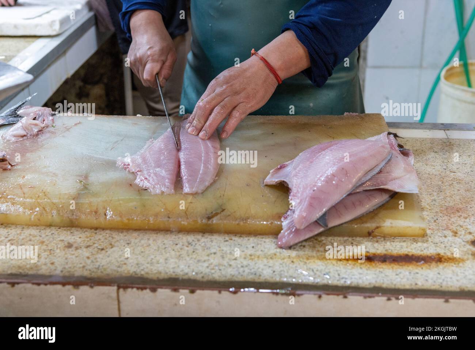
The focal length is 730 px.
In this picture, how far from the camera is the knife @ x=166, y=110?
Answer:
About 108.4 cm.
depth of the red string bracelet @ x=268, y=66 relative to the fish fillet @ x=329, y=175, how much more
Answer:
About 16.5 cm.
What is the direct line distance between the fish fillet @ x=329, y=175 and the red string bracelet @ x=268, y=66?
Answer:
About 24.1 cm.
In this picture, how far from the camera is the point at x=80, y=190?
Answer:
About 97.3 cm.
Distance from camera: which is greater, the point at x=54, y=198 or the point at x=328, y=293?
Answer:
The point at x=54, y=198.
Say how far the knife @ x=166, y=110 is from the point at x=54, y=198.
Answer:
About 22.4 cm.
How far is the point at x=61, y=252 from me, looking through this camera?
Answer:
About 89.2 cm.
